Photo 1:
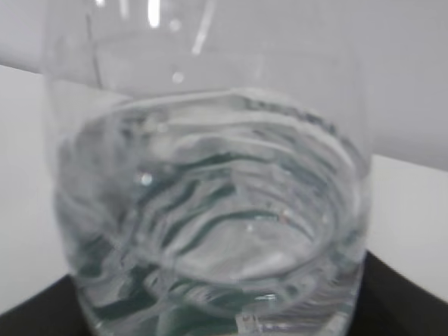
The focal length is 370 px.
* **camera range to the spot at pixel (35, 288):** 203 millimeters
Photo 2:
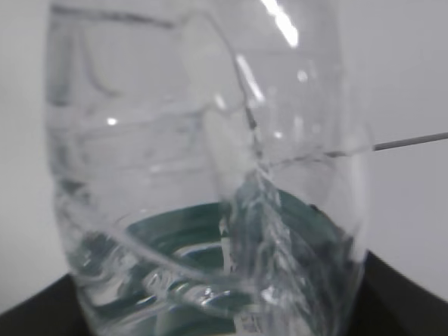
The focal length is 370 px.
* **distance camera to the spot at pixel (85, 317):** 68 millimeters
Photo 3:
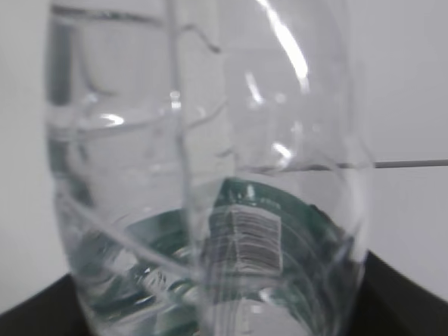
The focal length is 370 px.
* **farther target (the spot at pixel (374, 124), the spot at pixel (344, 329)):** The spot at pixel (374, 124)
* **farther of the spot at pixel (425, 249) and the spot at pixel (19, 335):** The spot at pixel (425, 249)
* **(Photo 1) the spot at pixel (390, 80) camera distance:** 266 millimeters
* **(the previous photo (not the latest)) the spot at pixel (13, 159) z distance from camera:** 261 millimeters
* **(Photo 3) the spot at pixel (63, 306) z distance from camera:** 73 millimeters
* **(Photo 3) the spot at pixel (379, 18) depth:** 267 millimeters
